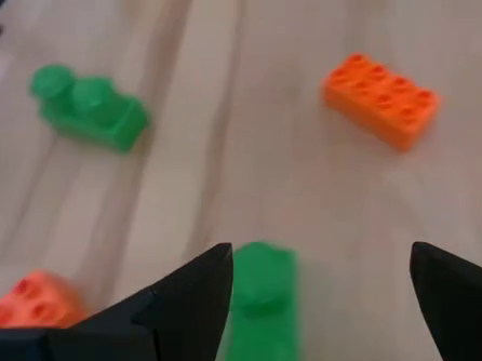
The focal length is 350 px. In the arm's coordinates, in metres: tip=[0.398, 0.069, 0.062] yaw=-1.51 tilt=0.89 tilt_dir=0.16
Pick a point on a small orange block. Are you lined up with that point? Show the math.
Small orange block: at (373, 95)
Where the gripper would land if it went straight down: (324, 306)
Offset right in the image ≈ 0.034 m
Offset up in the image ≈ 0.111 m
Image right, in the arm's axes = (cos(yaw), sin(yaw)) = (cos(-1.51), sin(-1.51)) = (0.061, -0.998)
Image up, in the arm's axes = (-sin(yaw), cos(yaw)) = (0.998, 0.061)
Move = offset right × image right + offset up × image up = 0.034 × (0.061, -0.998) + 0.111 × (0.998, 0.061) = (0.113, -0.027) m
Target = tip + move = (0.398, 0.069) + (0.113, -0.027) = (0.511, 0.042) m
Distance to move = √(0.113² + (-0.027)²) = 0.116 m
Lined up (within 0.02 m)? 0.116 ≥ 0.02, so no
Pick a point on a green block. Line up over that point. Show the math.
Green block: at (92, 114)
Where the gripper would land if it went straight down: (324, 306)
Offset right in the image ≈ -0.126 m
Offset up in the image ≈ 0.103 m
Image right, in the arm's axes = (cos(yaw), sin(yaw)) = (cos(-1.51), sin(-1.51)) = (0.061, -0.998)
Image up, in the arm's axes = (-sin(yaw), cos(yaw)) = (0.998, 0.061)
Move = offset right × image right + offset up × image up = -0.126 × (0.061, -0.998) + 0.103 × (0.998, 0.061) = (0.095, 0.132) m
Target = tip + move = (0.398, 0.069) + (0.095, 0.132) = (0.493, 0.201) m
Distance to move = √(0.095² + 0.132²) = 0.163 m
Lined up before moving (within 0.02 m)? 0.163 ≥ 0.02, so no
